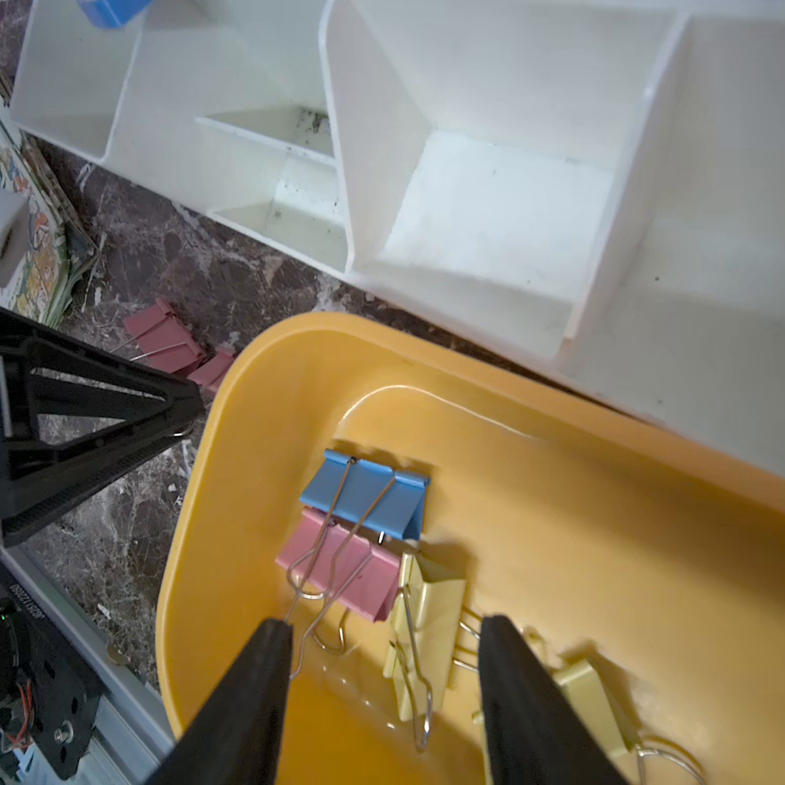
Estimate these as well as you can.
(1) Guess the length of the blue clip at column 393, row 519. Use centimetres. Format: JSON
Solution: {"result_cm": 5.1}
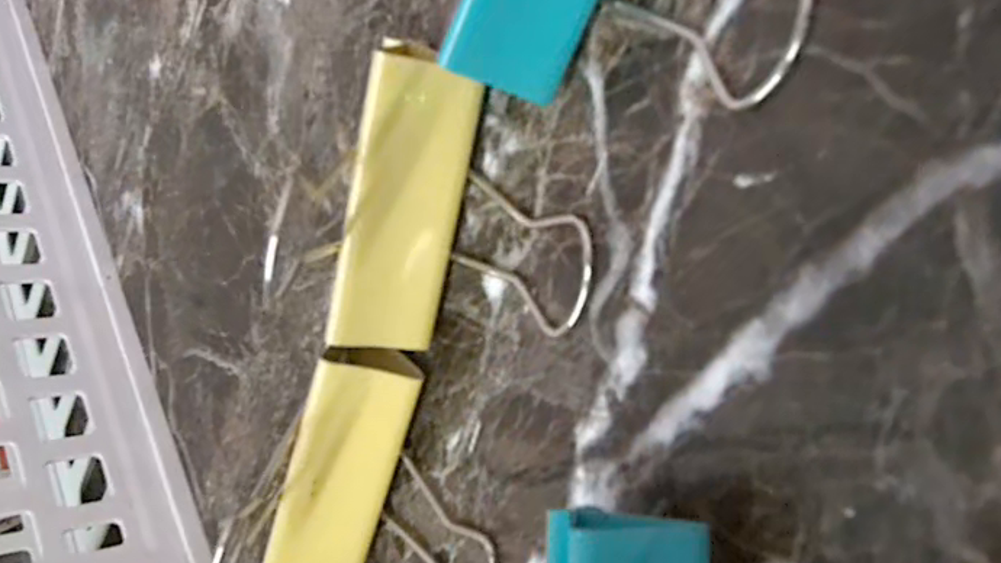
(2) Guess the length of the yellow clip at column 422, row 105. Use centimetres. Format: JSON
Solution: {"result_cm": 5.1}
